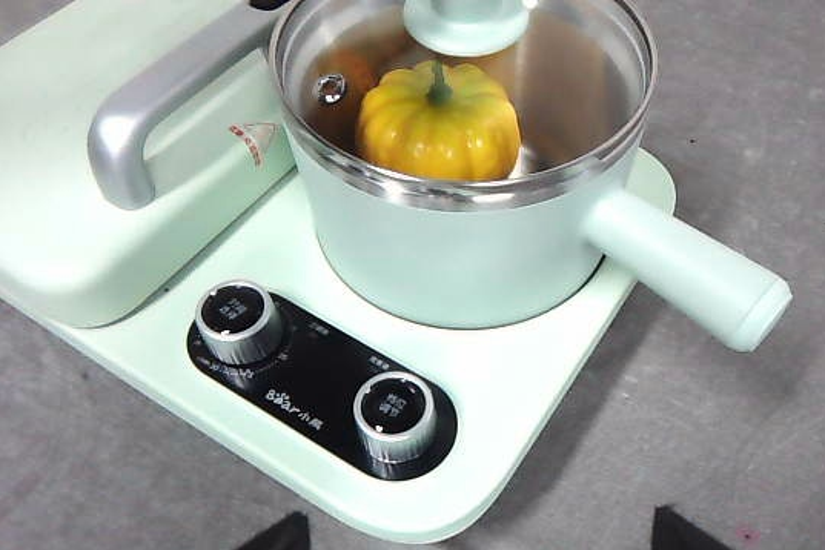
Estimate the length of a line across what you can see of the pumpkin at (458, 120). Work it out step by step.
Actual span ≈ 7.7 cm
Edges: (358, 120), (518, 120)
Span in the image = 518 − 358 = 160 px
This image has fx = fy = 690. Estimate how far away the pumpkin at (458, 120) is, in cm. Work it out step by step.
Distance from the camera = focal length × actual span / span in the image = 690 × 7.7 / 160 = 33.2 cm
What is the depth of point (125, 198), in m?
0.306
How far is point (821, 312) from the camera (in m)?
0.402
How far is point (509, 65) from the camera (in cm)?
33.7
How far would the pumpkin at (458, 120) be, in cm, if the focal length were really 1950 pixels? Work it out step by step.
Distance from the camera = focal length × actual span / span in the image = 1950 × 7.7 / 160 = 93.8 cm
